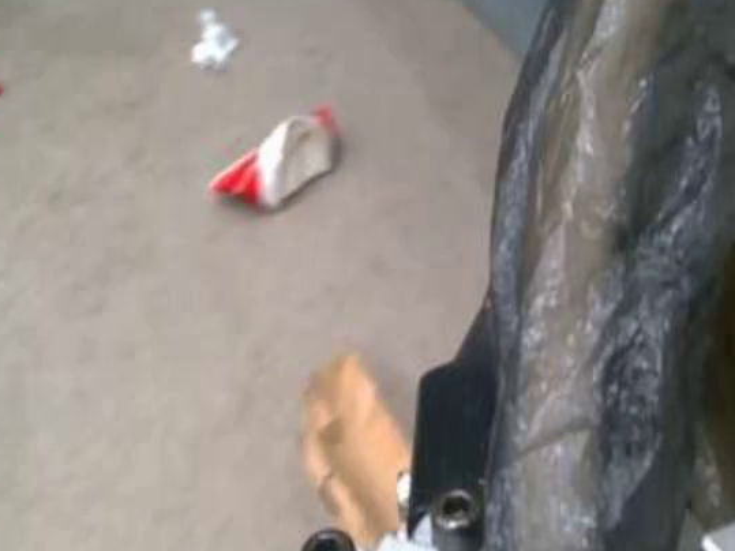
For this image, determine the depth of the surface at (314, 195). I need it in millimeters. 786
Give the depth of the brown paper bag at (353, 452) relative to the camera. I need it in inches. 20.7
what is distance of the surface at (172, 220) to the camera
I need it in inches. 31.4
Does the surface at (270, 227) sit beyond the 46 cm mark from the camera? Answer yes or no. Yes
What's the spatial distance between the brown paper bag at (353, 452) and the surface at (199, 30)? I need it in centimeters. 72.1
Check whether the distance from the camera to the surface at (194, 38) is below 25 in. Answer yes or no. No
